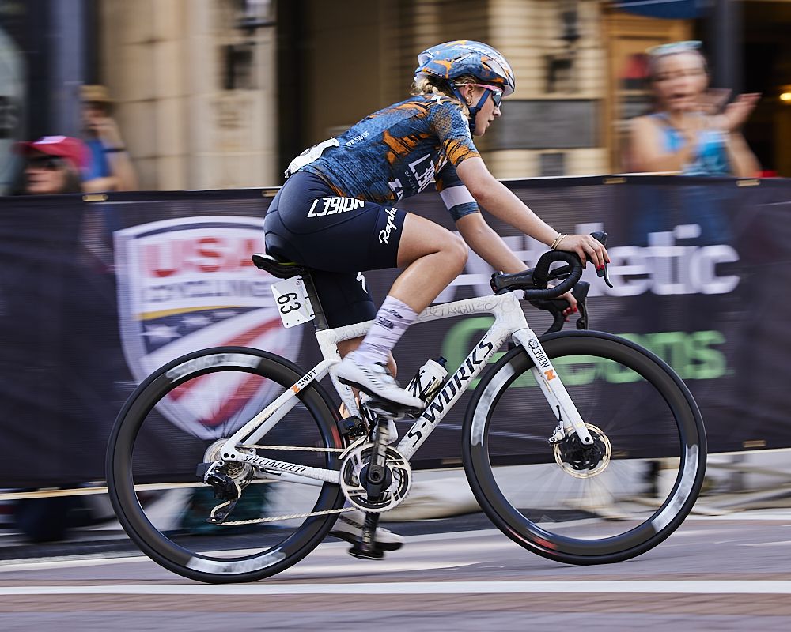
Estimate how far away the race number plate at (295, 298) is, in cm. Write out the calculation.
Endpoints: (284, 279), (300, 325)
Actual size ≈ 17.2 cm
Apparent size = √((300 − 284)² + (325 − 279)²) = 49 px
Focal length ≈ 2590 px
Distance = focal length × actual size ÷ apparent size = 2590 × 17.2 ÷ 49 = 909.1 cm
